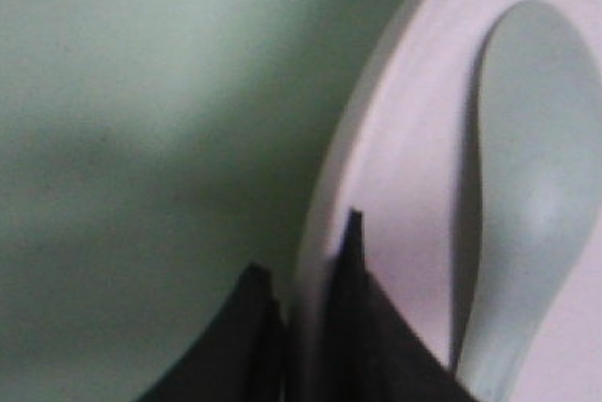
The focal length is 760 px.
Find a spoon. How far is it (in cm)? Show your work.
Pixel: (540, 90)
Edges: (527, 351), (551, 6)
Span in the image = √((551 - 527)² + (351 - 6)²) = 346 px
Actual span ≈ 7.9 cm
Depth = focal length × actual span / span in the image = 760 × 7.9 / 346 = 17.4 cm
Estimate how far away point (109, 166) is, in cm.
13.1
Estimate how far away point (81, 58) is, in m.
0.128
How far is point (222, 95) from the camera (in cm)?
14.2
